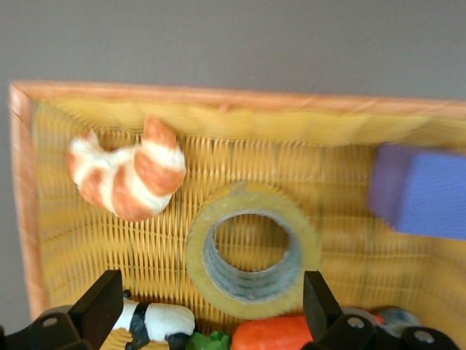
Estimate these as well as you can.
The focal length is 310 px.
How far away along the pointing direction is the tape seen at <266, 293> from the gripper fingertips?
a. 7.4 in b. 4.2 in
b. 4.2 in
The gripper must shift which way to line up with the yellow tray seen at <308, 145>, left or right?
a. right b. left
a. right
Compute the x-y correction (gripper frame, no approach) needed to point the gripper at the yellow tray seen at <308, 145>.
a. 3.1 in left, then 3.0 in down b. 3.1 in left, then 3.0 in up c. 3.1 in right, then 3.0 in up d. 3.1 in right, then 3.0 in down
c. 3.1 in right, then 3.0 in up
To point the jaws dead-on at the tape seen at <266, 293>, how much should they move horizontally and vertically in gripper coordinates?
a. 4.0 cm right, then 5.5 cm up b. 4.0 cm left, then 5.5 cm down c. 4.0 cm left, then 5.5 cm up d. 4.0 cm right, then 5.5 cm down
d. 4.0 cm right, then 5.5 cm down
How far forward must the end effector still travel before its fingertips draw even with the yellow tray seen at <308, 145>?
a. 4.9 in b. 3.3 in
a. 4.9 in
